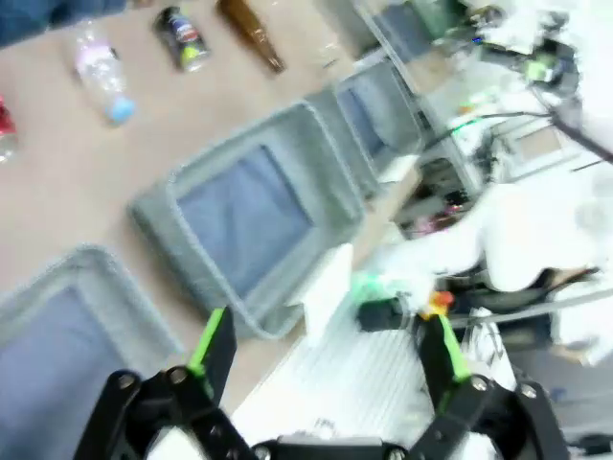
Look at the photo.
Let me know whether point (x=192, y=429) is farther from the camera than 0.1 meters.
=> No.
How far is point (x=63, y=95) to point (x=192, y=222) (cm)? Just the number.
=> 25.1
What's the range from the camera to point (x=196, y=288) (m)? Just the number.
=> 0.365
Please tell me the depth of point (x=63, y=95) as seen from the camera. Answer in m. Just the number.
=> 0.348
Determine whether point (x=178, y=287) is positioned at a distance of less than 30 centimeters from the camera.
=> No.
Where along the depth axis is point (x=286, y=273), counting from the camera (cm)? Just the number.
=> 51.1
